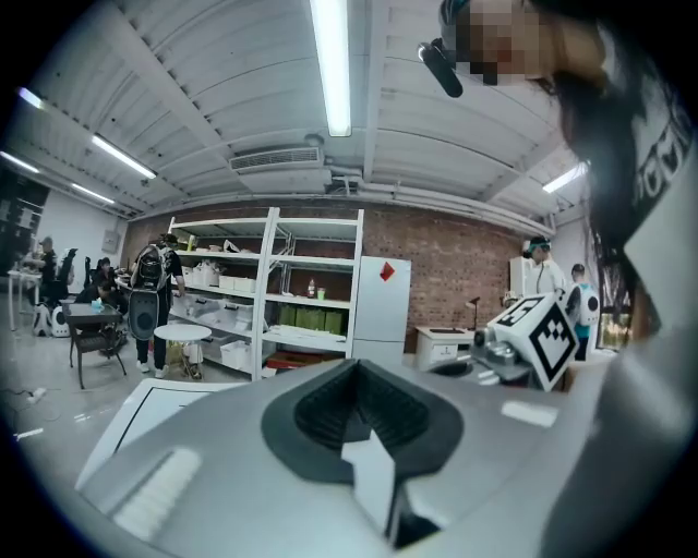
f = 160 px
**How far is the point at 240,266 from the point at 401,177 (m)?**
2.82

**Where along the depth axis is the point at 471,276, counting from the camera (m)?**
2.24

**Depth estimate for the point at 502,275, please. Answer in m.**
2.22

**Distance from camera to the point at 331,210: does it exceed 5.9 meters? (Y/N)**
N.

